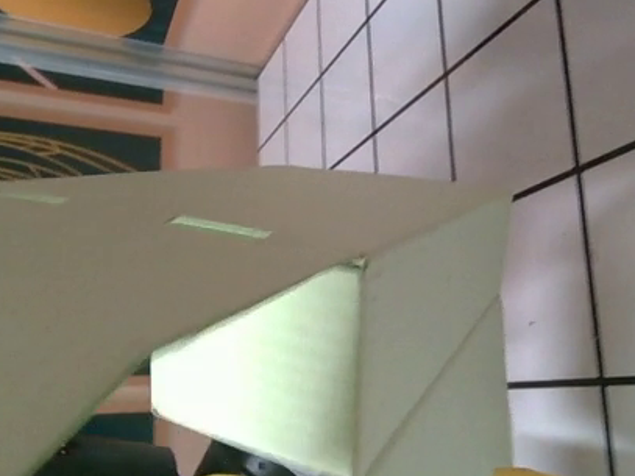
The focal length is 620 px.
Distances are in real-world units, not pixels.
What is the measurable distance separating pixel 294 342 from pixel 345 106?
0.47m

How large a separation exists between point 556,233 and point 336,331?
234mm

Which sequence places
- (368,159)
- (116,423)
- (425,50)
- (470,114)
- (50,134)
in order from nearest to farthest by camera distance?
(470,114) → (425,50) → (368,159) → (116,423) → (50,134)

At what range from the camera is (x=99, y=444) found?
0.843 ft

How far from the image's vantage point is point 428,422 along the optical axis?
0.453ft

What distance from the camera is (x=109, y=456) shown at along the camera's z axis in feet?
0.83

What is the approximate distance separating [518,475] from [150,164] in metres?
0.78

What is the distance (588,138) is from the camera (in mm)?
286

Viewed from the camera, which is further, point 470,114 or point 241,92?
point 241,92

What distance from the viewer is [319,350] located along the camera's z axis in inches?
3.90

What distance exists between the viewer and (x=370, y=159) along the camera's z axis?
49.5cm

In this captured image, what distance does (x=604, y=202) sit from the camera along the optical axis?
10.80 inches

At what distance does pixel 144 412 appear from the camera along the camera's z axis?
72.4 centimetres

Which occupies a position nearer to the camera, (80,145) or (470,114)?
(470,114)

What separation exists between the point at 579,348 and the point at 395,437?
0.638 ft

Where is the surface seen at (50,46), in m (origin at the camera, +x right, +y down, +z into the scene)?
(-0.320, -0.230, 0.773)

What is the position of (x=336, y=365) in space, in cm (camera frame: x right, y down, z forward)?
(0.3, 2.1, 9.8)
